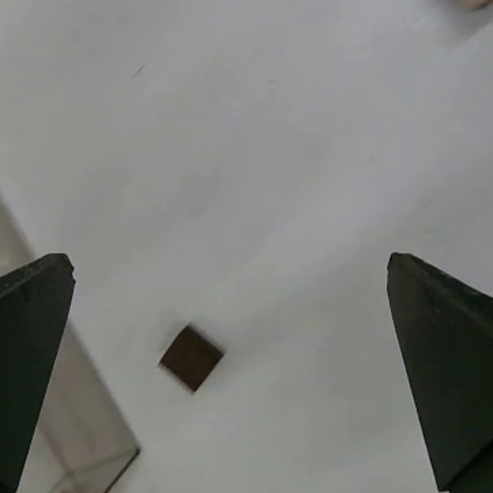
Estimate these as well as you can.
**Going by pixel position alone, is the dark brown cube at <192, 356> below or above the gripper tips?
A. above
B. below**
B

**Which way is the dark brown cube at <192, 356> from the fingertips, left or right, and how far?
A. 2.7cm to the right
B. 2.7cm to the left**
B

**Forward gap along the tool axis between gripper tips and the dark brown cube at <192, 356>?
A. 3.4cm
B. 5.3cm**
B

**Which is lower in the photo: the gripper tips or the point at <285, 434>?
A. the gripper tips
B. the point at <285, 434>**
B

